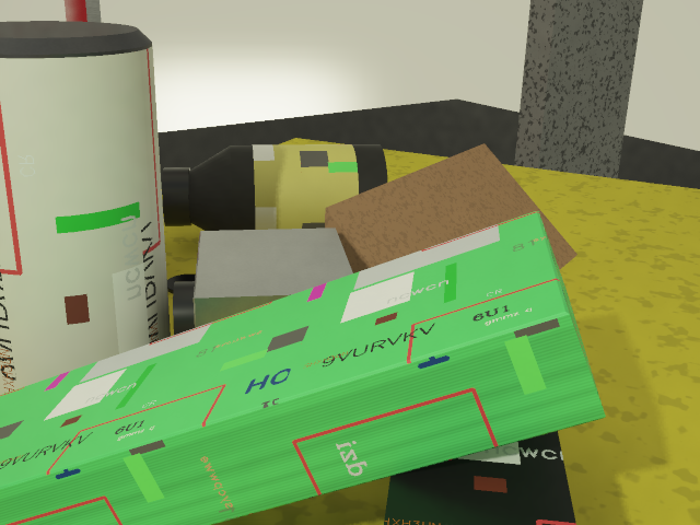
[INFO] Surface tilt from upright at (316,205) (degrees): 5
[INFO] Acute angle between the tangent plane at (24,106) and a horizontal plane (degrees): 90
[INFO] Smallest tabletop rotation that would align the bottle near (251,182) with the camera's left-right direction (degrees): 8
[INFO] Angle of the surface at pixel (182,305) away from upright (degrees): 40
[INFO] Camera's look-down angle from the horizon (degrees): 21
